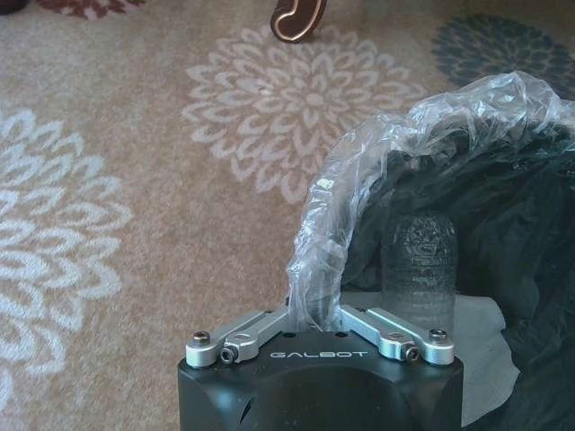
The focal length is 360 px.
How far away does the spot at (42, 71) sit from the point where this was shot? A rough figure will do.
Somewhere near 58 centimeters.
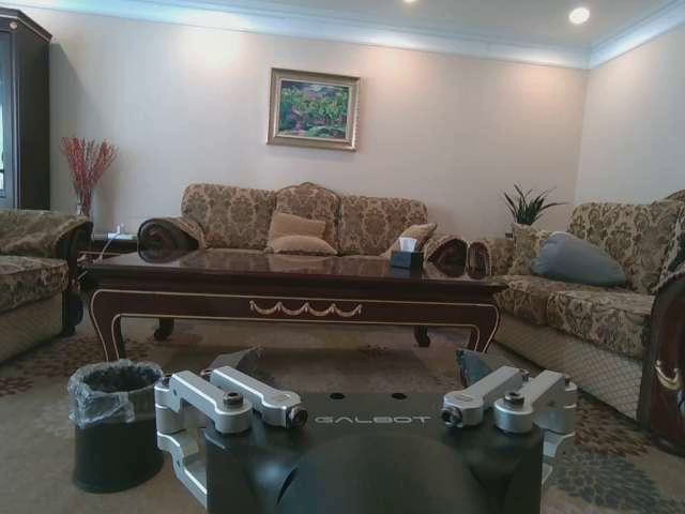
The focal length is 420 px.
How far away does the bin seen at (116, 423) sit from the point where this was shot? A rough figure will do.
Somewhere near 104 centimeters.
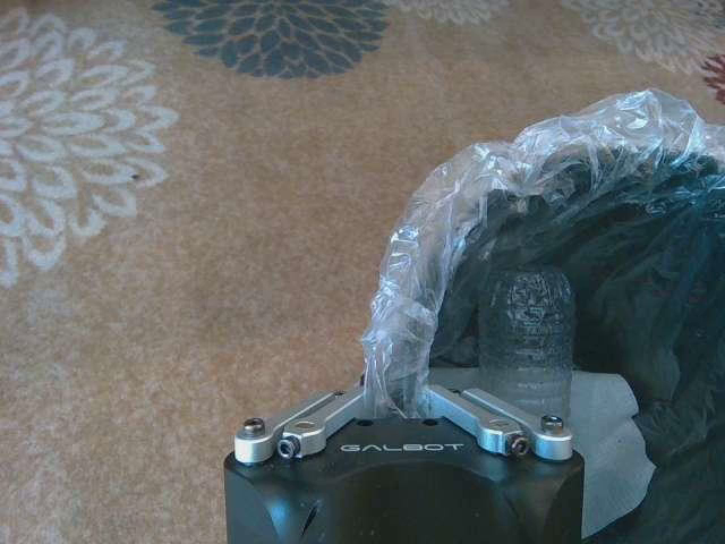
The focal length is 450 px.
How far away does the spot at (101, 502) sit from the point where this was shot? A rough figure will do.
Somewhere near 38 centimeters.
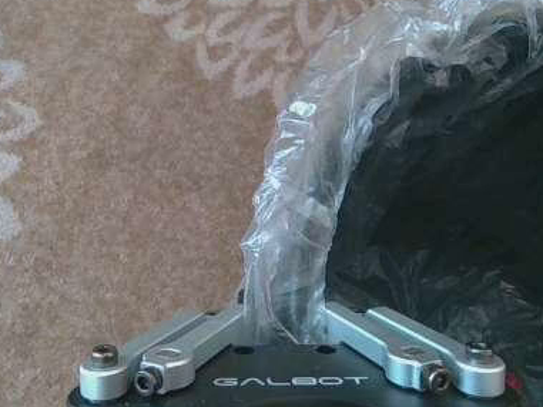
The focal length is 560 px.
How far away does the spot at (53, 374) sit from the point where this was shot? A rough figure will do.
Somewhere near 41 centimeters.
